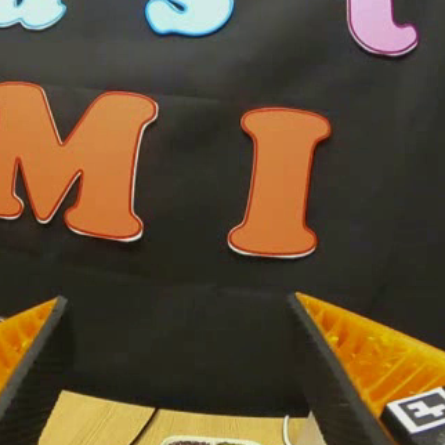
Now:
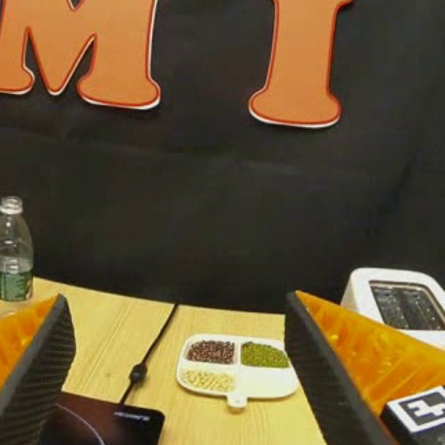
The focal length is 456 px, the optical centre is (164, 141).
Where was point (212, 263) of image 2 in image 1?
[191, 381]
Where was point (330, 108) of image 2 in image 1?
[307, 240]
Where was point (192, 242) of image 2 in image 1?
[172, 362]
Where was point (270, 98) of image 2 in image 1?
[248, 232]
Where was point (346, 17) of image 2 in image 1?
[323, 151]
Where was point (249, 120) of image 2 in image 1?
[227, 252]
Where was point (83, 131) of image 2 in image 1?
[69, 257]
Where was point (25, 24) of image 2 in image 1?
[15, 154]
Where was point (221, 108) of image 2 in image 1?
[201, 241]
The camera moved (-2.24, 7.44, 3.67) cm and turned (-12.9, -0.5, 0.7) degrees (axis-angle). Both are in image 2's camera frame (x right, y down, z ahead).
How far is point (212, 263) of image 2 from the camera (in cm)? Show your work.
Same point in image 1: (191, 381)
Lens distortion: too large to triangulate
Depth by eye: about 72.7 cm
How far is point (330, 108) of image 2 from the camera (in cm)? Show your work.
Same point in image 1: (307, 240)
Lens distortion: too large to triangulate
Depth by eye: about 65.8 cm
